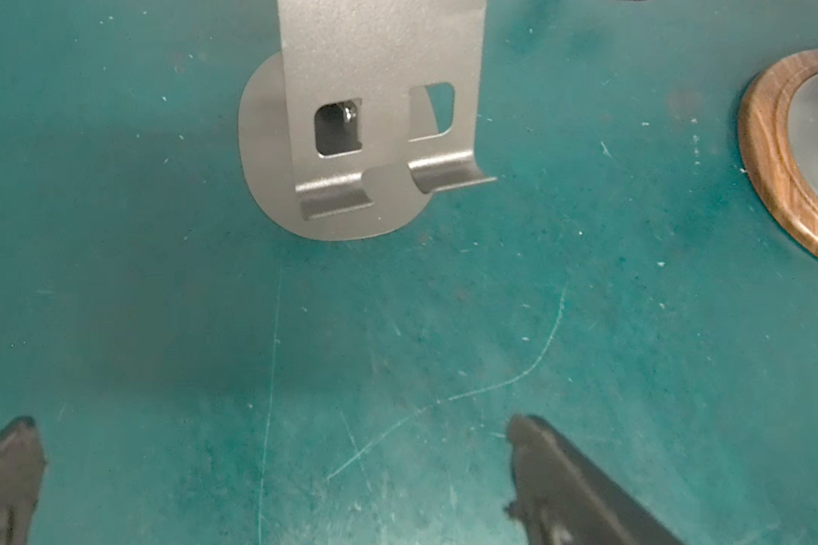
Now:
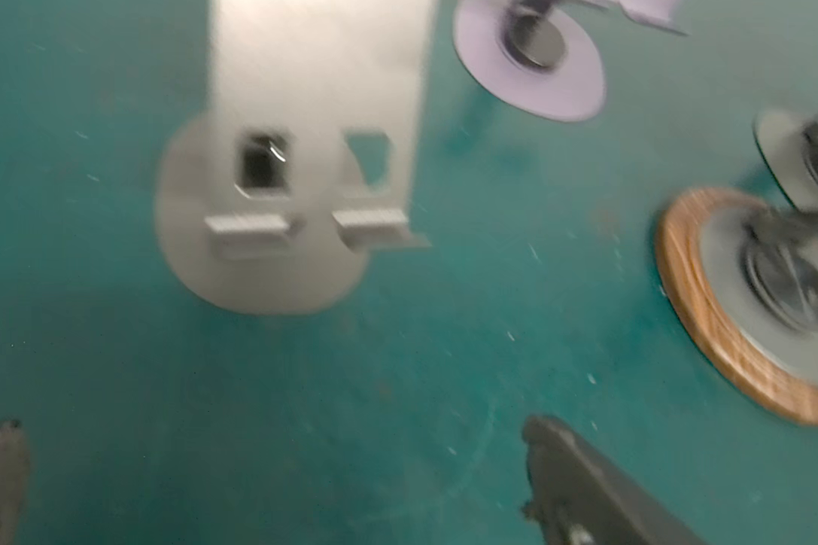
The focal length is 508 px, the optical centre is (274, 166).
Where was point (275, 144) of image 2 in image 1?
[346, 107]
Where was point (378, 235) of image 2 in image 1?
[448, 178]
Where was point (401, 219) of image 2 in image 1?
[469, 155]
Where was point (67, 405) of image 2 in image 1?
[197, 331]
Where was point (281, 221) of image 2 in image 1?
[359, 175]
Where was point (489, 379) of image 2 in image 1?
[559, 274]
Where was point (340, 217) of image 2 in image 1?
[413, 164]
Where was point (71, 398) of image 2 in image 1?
[199, 325]
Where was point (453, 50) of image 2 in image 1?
out of view
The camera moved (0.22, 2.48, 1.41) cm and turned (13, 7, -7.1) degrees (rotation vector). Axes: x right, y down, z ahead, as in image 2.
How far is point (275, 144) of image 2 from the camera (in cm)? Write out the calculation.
In image 1: (346, 107)
Lens distortion: small
Without the rotation = (346, 107) rotated by (-13, -7, 7.1) degrees = (283, 228)
Parallax in y = 228 − 144 = 84 px
Pixels from centre = 228 − 166 = 62 px
Depth = (focal length × move down − pixels from centre × move ahead) / parallax = (508 × 2.48 − 62 × 1.41) / 84 = (1259.84 − 87.42) / 84 = 1172.42 / 84 = 14.0 cm
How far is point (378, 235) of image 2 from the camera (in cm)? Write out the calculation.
In image 1: (448, 178)
Lens distortion: small
Without the rotation = (448, 178) rotated by (-13, -7, 7.1) degrees = (376, 311)
Parallax in y = 311 − 235 = 76 px
Pixels from centre = 311 − 166 = 145 px
Depth = (focal length × move down − pixels from centre × move ahead) / parallax = (508 × 2.48 − 145 × 1.41) / 76 = (1259.84 − 204.45) / 76 = 1055.39 / 76 = 13.9 cm
